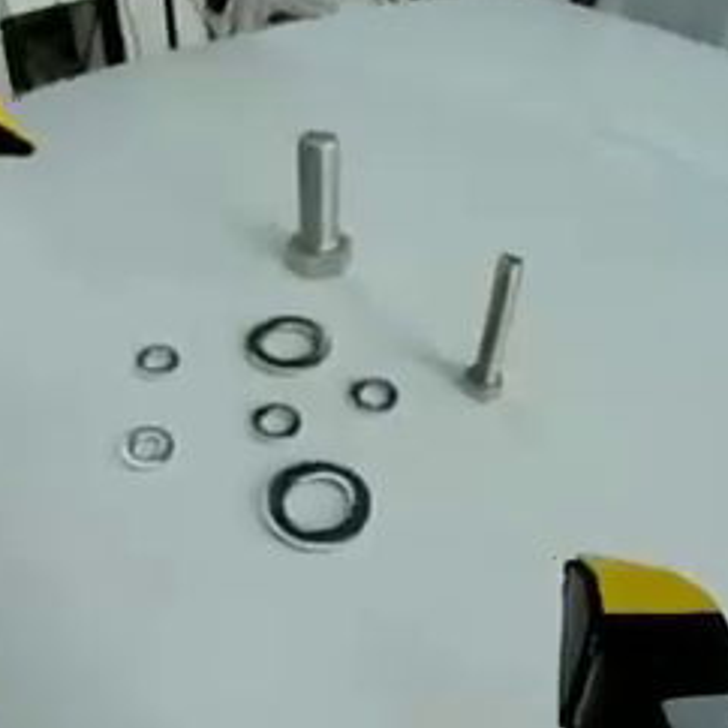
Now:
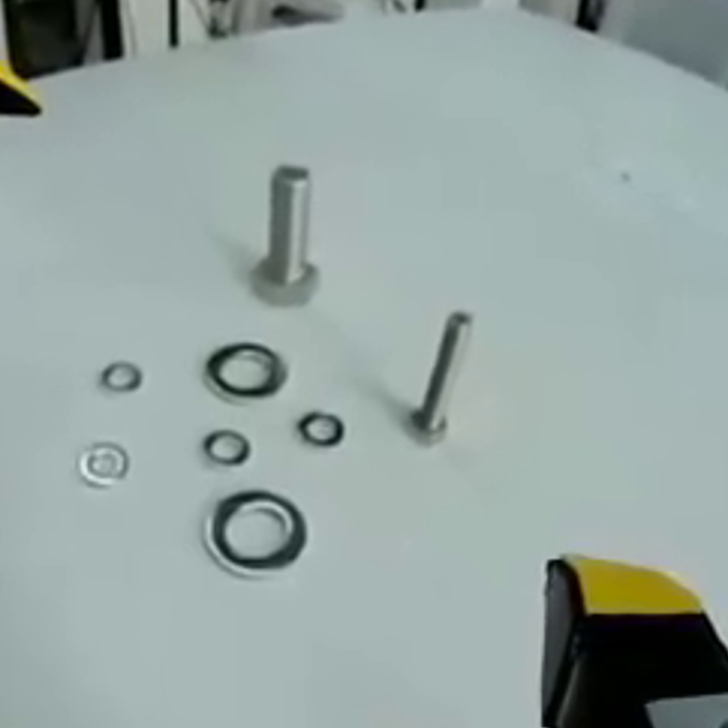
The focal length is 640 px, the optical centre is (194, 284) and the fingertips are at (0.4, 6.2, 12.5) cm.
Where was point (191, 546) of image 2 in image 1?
[247, 521]
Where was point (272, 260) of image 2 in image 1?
[303, 232]
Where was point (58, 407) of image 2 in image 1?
[94, 395]
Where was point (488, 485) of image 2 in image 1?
[550, 438]
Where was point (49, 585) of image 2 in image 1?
[96, 574]
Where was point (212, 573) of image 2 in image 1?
[271, 547]
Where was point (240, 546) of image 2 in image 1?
[300, 519]
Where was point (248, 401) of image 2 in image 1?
[293, 372]
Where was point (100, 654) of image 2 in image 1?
[157, 642]
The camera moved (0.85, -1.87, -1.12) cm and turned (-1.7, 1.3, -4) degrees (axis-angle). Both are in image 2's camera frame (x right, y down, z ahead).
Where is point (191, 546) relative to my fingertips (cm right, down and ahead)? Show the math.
Same point in image 1: (247, 521)
Lens distortion: too large to triangulate
Depth ≈ 20.9 cm
Right of the camera ≈ -0.1 cm
Down from the camera ≈ 9.1 cm
From the fingertips = (right, down, depth) − fingertips = (-0.1, 9.1, 20.9) − (0.4, 6.2, 12.5) = (-0.5, 2.9, 8.4) cm
If I closed now, would that point be between the fingertips? no
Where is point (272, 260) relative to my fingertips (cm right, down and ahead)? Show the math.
Same point in image 1: (303, 232)
Lens distortion: small
Without the rotation = (303, 232) rotated by (1.7, -1.3, 4) degrees = (292, 220)
Disparity in y = 220 − 260 = -40 px
Pixels from centre = 220 − 284 = -64 px
Depth = (focal length × move down − pixels from centre × move ahead) / disparity = (640 × (-1.87) − (-64) × (-1.12)) / (-40) = (-1196.8 − 71.68) / (-40) = -1268.48 / (-40) = 31.7 cm
Right of the camera = (x − centre x) × depth / focal length = (272 − 194) × 31.7 / 640 = 3.9 cm
Down from the camera = (y − centre y) × depth / focal length = (260 − 284) × 31.7 / 640 = -1.2 cm
From the fingertips = (right, down, depth) − fingertips = (3.9, -1.2, 31.7) − (0.4, 6.2, 12.5) = (3.5, -7.4, 19.2) cm
If I closed now, would that point be between the fingertips? no
